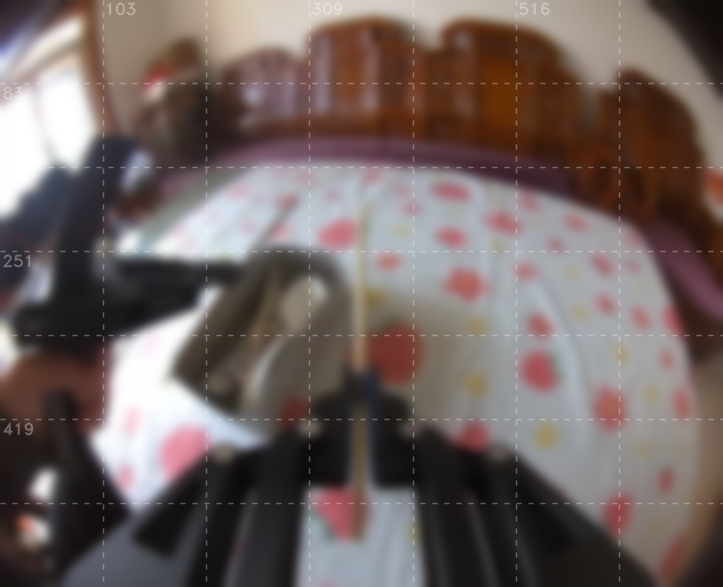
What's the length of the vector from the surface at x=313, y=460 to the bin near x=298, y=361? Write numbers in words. nineteen centimetres
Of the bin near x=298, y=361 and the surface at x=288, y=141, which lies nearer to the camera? the bin near x=298, y=361
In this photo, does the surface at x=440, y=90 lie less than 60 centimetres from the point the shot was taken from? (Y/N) N
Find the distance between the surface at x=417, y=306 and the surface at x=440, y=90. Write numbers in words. one hundred twelve centimetres
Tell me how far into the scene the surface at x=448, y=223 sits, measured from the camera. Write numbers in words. forty-three centimetres
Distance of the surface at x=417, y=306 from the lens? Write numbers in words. thirty-two centimetres
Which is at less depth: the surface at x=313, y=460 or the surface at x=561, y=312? the surface at x=313, y=460
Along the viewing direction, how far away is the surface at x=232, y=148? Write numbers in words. one hundred fifty-one centimetres
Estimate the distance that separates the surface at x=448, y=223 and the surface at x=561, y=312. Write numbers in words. twenty-three centimetres
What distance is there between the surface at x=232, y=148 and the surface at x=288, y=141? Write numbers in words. forty-eight centimetres
